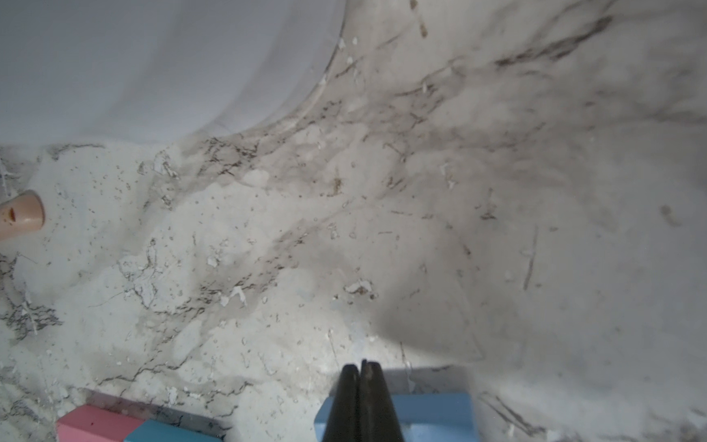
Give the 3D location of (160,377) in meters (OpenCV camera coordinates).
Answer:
(-0.111, 0.084, 0.155)

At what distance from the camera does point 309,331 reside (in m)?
0.120

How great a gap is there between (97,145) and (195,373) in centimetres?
12.8

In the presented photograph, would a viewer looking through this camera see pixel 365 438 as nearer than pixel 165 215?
Yes

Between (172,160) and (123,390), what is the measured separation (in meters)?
0.140

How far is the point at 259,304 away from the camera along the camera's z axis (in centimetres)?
12.7

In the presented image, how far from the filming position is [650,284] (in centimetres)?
8.1

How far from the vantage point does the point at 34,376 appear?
197 mm

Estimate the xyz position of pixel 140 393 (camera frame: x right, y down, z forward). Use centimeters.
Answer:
(-12.8, 9.7, 16.2)

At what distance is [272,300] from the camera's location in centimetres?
12.5

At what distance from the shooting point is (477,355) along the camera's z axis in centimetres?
9.9

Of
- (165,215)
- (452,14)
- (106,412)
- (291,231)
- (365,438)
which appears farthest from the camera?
(106,412)

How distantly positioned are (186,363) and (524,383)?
16.1 cm

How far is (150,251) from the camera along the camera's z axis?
0.147m

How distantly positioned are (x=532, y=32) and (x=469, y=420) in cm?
11.8

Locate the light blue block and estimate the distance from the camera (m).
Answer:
[435, 423], 0.092 m

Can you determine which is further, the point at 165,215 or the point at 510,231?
the point at 165,215

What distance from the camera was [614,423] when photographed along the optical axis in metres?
0.087
